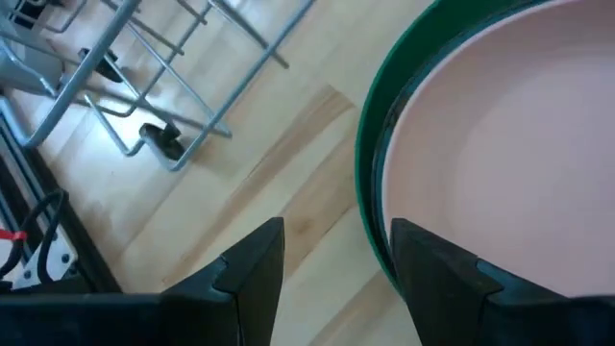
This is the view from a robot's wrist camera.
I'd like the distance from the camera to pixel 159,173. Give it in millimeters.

309mm.

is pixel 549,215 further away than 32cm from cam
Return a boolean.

false

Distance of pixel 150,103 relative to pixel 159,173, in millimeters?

Around 78mm, point to point.

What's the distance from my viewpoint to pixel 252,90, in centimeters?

Pixel 252,90 sits about 28.0cm away.

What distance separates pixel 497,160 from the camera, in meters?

I'd estimate 0.178m.

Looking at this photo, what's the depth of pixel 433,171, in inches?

About 7.1in.

